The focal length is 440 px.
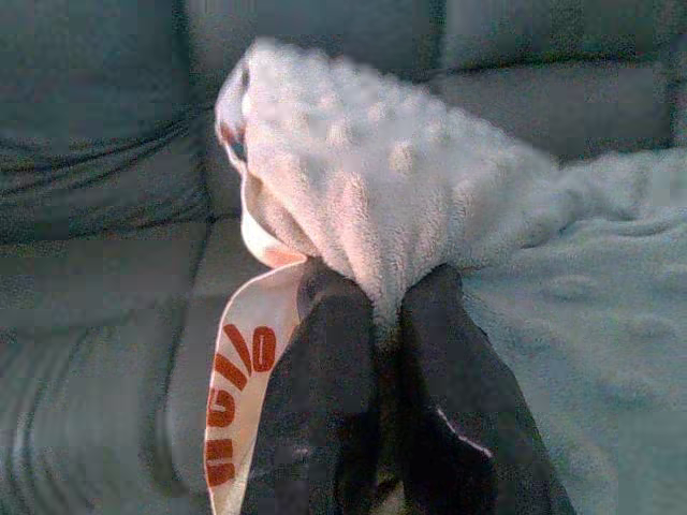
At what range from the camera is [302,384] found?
62 millimetres

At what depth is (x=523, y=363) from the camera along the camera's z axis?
9.2 centimetres

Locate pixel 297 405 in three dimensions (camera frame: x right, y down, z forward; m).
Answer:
(-0.007, 0.020, 0.060)

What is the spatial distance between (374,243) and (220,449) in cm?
7.0

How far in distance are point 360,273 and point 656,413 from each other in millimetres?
63

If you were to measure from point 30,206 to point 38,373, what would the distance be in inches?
17.01

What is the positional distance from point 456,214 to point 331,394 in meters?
0.054

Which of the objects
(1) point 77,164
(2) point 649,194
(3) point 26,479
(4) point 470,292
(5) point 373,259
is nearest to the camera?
(5) point 373,259

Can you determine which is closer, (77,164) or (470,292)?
(470,292)

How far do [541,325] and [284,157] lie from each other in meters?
0.071

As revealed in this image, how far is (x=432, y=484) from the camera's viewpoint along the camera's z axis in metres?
0.064

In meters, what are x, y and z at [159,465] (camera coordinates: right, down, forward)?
(-0.217, 0.241, 0.504)

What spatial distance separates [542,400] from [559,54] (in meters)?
1.016

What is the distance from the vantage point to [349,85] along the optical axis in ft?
0.547

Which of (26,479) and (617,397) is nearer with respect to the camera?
(617,397)

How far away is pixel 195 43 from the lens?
2.720 feet

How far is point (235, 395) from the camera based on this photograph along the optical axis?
0.372ft

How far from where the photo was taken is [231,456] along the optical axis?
110mm

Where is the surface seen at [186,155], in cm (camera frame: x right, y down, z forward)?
(-32.7, -20.8, 88.9)

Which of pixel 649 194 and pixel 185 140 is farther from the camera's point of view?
pixel 185 140

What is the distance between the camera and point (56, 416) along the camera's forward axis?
1.661ft

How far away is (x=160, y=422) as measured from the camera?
1.667 ft

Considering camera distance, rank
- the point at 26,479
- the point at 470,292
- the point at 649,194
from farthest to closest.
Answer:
the point at 26,479
the point at 649,194
the point at 470,292
